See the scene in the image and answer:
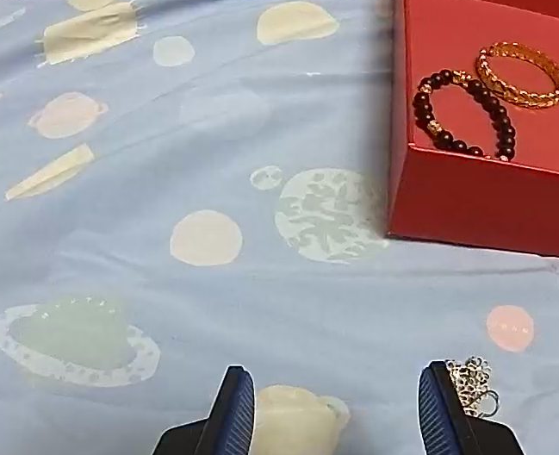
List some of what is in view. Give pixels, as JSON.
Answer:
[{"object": "flower earring", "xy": [471, 381]}]

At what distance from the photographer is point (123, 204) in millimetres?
220

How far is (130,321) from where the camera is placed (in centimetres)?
18.9

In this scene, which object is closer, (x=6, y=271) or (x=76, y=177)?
(x=6, y=271)

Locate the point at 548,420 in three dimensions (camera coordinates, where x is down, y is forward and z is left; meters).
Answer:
(0.067, 0.161, -0.093)

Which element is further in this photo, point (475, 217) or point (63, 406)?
point (475, 217)

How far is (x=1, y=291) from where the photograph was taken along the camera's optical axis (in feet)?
0.638

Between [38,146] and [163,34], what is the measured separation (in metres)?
0.107

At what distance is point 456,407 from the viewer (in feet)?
0.311

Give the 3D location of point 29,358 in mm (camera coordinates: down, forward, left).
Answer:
(47, 178, 93)

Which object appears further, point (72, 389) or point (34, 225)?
point (34, 225)

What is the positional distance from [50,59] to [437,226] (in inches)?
9.58

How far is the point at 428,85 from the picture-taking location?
264 mm

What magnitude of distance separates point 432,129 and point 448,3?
0.151 metres

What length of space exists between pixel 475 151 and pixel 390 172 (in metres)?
0.045

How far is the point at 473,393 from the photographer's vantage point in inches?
6.67

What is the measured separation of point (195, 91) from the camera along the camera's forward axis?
26.6 centimetres

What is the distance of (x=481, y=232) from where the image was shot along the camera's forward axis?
0.200 m
